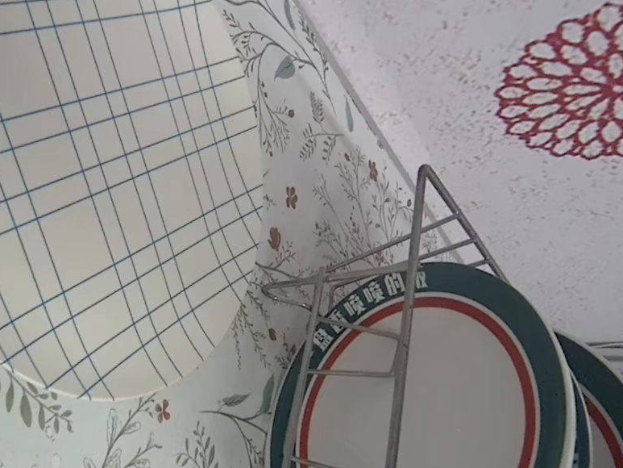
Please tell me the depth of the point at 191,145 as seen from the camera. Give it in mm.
approximately 333 mm
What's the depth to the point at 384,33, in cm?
approximately 55.1 cm
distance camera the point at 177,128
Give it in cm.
approximately 32.4 cm
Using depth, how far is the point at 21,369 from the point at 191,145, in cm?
approximately 17.3 cm
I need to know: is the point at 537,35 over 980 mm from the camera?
no
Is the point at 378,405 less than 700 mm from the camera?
yes
